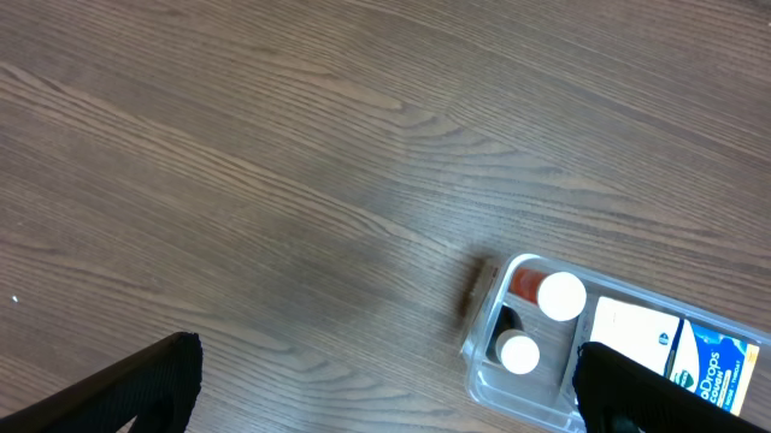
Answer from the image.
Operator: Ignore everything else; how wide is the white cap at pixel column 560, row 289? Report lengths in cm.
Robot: 3.5cm
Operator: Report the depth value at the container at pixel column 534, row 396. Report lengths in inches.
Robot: 16.2in
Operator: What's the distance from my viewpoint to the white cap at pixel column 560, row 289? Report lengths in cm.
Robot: 27.7cm
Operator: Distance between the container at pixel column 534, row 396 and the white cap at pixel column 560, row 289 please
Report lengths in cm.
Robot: 19.4cm
